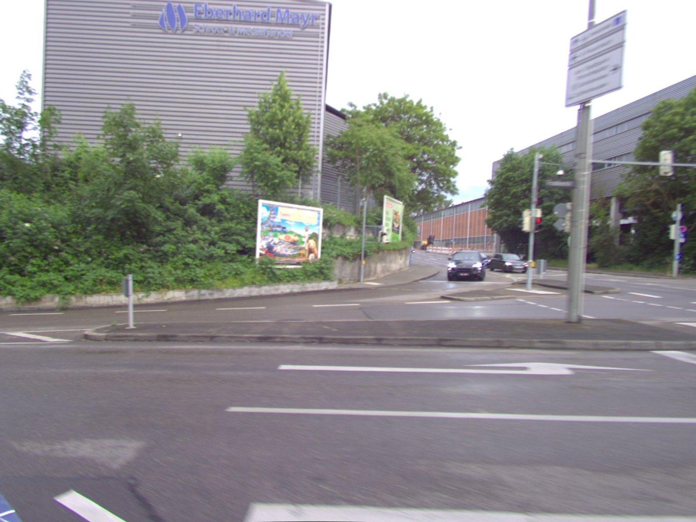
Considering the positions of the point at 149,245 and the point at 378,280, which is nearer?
the point at 149,245

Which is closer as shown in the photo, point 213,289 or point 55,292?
point 55,292

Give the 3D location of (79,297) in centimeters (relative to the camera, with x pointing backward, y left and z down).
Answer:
(-1405, 909, 119)

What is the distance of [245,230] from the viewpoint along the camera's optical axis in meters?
19.0

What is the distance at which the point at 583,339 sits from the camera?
7611 mm

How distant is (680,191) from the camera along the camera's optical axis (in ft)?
119

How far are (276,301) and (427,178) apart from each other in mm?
28047

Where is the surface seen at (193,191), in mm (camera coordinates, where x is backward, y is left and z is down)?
(-19545, 7132, -3107)

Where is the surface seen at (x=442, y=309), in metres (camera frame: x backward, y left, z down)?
(-13.13, -2.77, 1.39)

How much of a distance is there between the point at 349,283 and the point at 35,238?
14347 mm

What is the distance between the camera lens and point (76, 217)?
16.1 meters

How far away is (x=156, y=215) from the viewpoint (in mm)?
16280

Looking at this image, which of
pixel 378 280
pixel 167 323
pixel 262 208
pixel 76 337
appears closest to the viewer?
pixel 76 337

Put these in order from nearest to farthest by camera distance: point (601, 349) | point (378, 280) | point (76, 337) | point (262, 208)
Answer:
point (601, 349), point (76, 337), point (262, 208), point (378, 280)

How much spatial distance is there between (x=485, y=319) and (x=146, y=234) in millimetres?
12908

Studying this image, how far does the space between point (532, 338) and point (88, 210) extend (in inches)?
605

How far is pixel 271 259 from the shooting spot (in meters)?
18.8

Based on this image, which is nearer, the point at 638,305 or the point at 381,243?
the point at 638,305

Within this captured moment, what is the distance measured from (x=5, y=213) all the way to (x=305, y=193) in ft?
53.1

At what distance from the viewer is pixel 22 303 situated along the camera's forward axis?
1307 centimetres

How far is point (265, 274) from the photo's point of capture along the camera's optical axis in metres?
18.1

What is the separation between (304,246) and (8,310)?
11.5 m

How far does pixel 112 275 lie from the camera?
1516 cm
